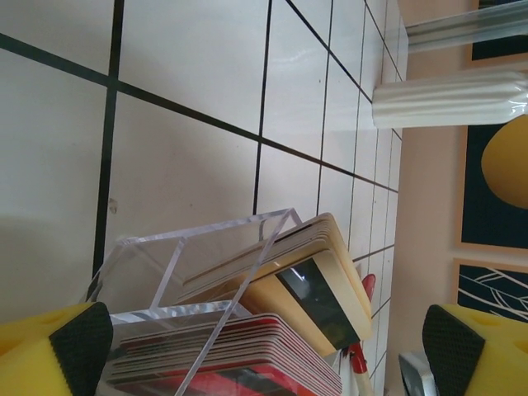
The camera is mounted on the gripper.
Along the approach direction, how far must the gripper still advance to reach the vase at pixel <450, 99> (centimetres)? Roughly 31.8 cm.
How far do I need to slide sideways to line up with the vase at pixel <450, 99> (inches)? Right: 8.4 in.
